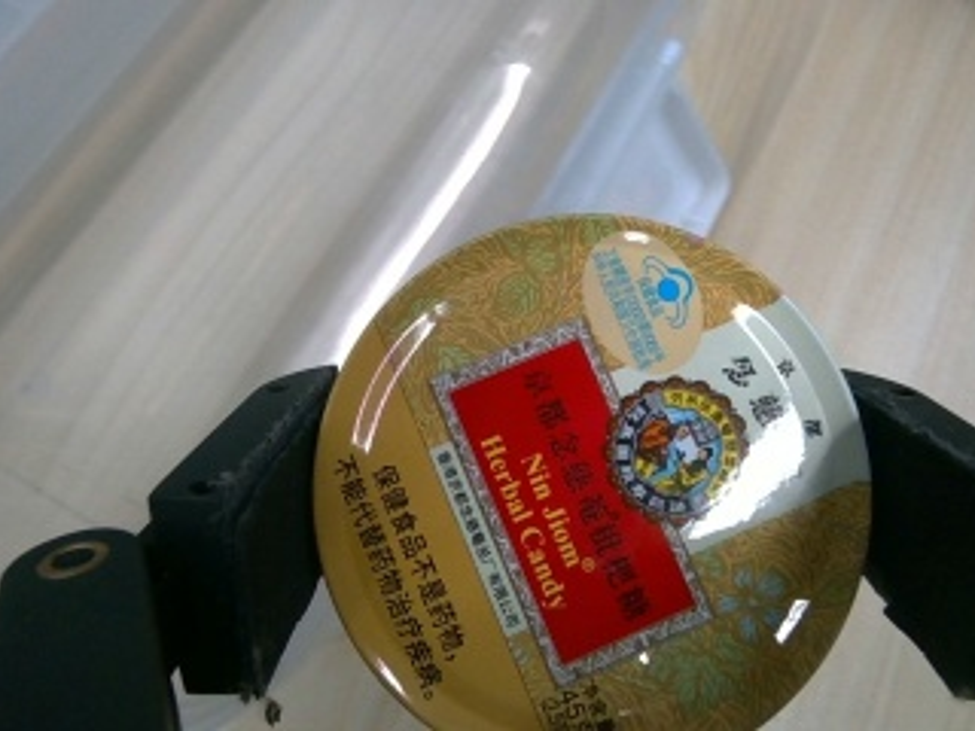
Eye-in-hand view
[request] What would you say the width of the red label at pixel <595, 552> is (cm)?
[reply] 1.4
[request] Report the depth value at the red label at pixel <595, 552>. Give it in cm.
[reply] 7.7
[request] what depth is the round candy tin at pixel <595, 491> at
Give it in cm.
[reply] 7.8
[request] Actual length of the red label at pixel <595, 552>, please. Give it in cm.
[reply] 3.4
